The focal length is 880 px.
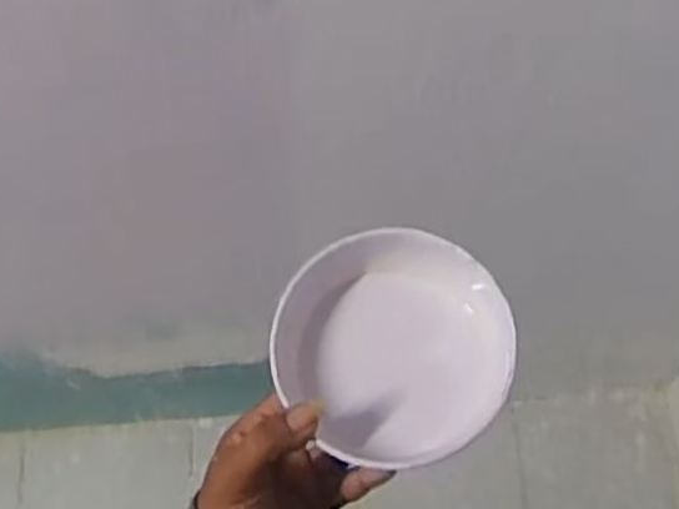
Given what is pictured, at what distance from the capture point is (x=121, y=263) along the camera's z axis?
1314 mm

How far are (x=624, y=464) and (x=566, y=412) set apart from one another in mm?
142

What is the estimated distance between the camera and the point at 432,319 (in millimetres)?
524

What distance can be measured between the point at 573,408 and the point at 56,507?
976 mm

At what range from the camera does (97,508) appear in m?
1.661

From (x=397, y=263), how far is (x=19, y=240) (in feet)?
3.059

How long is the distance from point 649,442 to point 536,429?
0.219 metres

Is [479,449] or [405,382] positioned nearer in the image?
[405,382]

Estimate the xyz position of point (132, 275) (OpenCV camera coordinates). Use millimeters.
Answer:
(-313, 31, 1356)

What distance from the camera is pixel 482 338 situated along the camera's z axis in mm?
509

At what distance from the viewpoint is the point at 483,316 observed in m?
0.508

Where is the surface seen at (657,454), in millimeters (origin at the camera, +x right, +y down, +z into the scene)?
(591, 373, 1613)

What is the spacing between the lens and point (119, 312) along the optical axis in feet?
4.554

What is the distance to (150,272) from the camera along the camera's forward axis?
136.7 centimetres

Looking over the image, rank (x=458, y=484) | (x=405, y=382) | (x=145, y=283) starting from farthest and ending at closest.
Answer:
(x=458, y=484)
(x=145, y=283)
(x=405, y=382)

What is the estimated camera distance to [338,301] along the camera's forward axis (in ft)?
1.781

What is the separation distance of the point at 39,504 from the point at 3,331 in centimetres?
43.3

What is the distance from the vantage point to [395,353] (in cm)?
52.8

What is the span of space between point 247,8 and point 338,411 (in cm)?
28.8

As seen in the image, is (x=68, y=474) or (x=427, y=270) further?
(x=68, y=474)

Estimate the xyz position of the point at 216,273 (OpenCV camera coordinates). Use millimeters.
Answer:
(-189, 30, 1371)

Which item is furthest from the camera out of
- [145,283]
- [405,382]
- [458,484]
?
[458,484]

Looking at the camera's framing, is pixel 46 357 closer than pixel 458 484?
Yes
